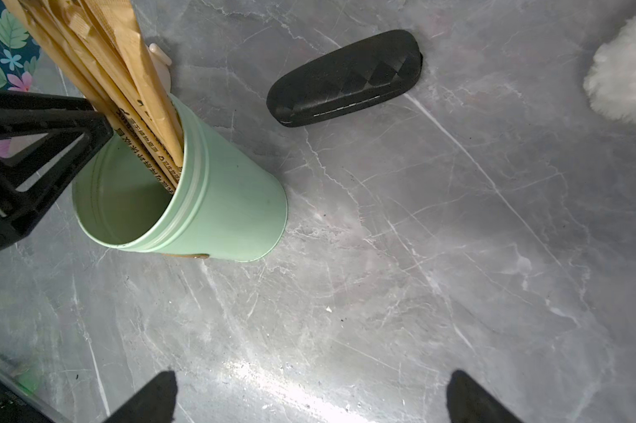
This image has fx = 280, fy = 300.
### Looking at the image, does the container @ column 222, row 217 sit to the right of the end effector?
no

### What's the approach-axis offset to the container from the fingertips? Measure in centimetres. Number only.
13.3

